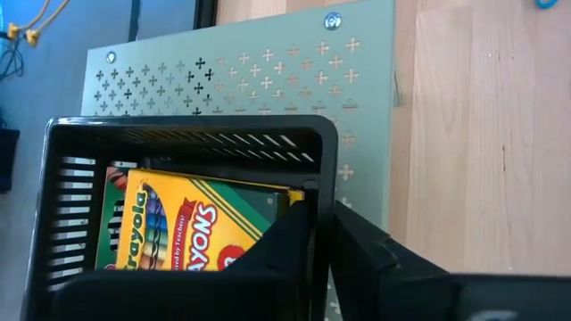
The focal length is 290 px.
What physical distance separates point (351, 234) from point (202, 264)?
0.088 m

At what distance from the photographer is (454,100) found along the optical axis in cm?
26.0

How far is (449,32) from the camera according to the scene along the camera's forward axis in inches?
10.49

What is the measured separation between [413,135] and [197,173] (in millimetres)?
202

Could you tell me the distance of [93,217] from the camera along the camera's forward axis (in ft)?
0.547

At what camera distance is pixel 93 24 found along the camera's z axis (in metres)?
1.803

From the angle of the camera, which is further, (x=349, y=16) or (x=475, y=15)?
(x=475, y=15)

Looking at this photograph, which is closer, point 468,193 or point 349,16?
point 349,16

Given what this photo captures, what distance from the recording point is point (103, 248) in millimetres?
168

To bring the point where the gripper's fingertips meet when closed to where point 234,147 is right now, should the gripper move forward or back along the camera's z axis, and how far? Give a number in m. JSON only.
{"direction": "forward", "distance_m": 0.020}

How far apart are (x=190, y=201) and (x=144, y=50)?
12.5 cm

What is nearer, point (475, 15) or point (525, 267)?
point (525, 267)

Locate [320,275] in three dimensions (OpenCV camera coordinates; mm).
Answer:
(10, 35, 91)

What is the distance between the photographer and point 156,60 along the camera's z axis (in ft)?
0.640

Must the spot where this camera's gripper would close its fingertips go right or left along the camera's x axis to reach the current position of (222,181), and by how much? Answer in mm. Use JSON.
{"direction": "left", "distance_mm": 41}

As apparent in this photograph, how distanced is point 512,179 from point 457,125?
6.3 centimetres

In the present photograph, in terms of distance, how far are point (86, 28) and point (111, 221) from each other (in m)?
2.229

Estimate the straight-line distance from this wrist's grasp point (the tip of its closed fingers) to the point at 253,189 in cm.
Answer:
3.4

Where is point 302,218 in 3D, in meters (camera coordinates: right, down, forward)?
(0.004, 0.017, 0.088)

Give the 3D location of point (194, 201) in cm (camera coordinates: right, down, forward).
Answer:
(-4.6, 1.9, 14.2)

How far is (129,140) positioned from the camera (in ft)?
0.485

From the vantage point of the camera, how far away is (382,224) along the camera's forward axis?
13.2 cm

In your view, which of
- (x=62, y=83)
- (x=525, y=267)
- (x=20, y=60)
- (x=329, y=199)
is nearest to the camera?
(x=329, y=199)

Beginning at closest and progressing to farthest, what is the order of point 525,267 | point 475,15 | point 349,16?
point 349,16, point 525,267, point 475,15

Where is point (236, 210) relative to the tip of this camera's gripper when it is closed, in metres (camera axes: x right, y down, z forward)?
(-0.034, 0.003, 0.023)

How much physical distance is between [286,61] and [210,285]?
14.1 cm

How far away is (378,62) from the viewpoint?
13.8cm
